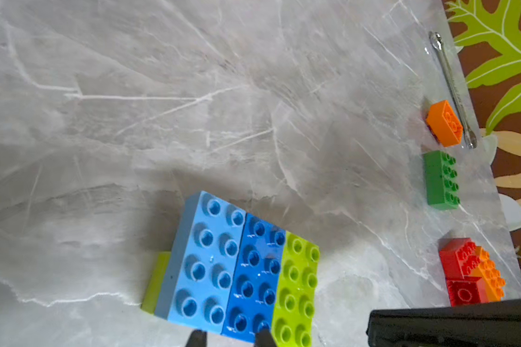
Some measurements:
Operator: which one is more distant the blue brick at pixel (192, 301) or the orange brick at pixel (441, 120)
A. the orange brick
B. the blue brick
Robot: A
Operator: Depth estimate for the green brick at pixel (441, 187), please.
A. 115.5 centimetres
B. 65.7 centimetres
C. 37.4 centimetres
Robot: C
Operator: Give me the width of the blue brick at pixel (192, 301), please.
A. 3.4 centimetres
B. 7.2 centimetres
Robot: A
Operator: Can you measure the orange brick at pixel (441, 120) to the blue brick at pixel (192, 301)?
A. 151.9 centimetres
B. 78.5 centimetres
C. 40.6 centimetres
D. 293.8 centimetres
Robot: C
